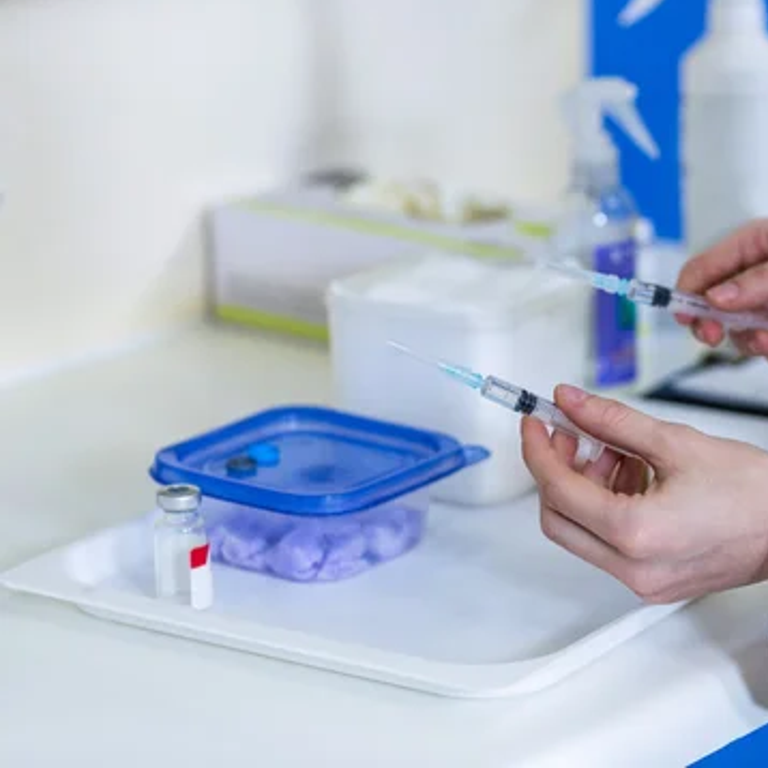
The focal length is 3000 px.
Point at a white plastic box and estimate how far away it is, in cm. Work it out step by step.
Pixel: (462, 335)
Endpoints: (329, 320), (578, 382)
Apparent size = sqrt((578 - 329)**2 + (382 - 320)**2) = 257 px
Actual size ~ 13.3 cm
Depth = focal length * actual size / apparent size = 3000 * 13.3 / 257 = 155.3 cm
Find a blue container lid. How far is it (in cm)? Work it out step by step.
Pixel: (314, 460)
Endpoints: (155, 464), (485, 455)
Apparent size = sqrt((485 - 155)**2 + (464 - 455)**2) = 330 px
Actual size ~ 16.3 cm
Depth = focal length * actual size / apparent size = 3000 * 16.3 / 330 = 148.2 cm
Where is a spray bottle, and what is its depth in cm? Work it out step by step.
Pixel: (606, 219)
Endpoints: (599, 78), (614, 389)
Apparent size = sqrt((614 - 599)**2 + (389 - 78)**2) = 311 px
Actual size ~ 17.8 cm
Depth = focal length * actual size / apparent size = 3000 * 17.8 / 311 = 171.7 cm
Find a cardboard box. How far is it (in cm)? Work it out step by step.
Pixel: (331, 249)
Endpoints: (211, 267), (554, 219)
Apparent size = sqrt((554 - 211)**2 + (267 - 219)**2) = 346 px
Actual size ~ 20.7 cm
Depth = focal length * actual size / apparent size = 3000 * 20.7 / 346 = 179.5 cm
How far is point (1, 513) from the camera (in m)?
1.514
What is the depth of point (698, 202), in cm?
179.7
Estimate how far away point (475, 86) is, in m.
2.034
